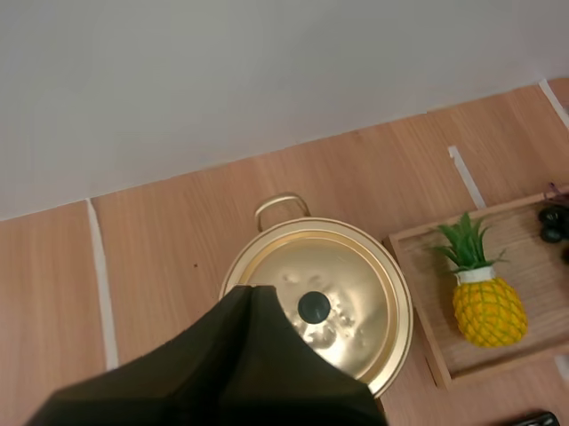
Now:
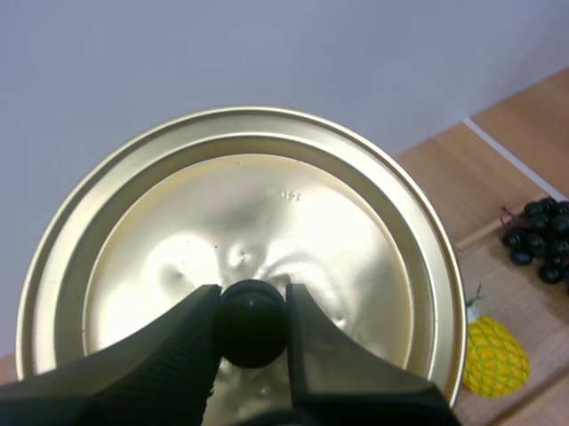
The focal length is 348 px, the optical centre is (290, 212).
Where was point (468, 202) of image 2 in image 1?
[516, 170]
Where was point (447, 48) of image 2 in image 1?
out of view
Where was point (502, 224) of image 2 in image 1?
[545, 198]
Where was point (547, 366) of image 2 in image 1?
[539, 334]
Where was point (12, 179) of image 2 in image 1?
[92, 37]
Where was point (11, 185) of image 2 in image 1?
[90, 43]
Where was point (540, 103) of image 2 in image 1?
out of view
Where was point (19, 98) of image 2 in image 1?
out of view
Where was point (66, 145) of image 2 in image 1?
[149, 13]
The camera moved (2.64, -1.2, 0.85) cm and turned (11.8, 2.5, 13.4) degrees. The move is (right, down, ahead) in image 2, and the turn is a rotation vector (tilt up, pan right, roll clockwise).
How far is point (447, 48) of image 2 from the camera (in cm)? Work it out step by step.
Same point in image 1: out of view, so can't triangulate
Estimated depth ≈ 36.1 cm
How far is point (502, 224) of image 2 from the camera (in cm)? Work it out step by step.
Same point in image 1: (545, 198)
Lens distortion: small
With the camera's turn undone = (545, 198) rotated by (-11.8, -2.5, -13.4) degrees = (520, 213)
Parallax in x = 520 − 502 = 18 px
Pixels from centre = 520 − 290 = 230 px
Depth = (focal length × move right − pixels from centre × move ahead) ÷ parallax = (348 × 2.64 − 230 × 0.85) ÷ 18 = (918.72 − 195.5) ÷ 18 = 723.22 ÷ 18 = 40.2 cm
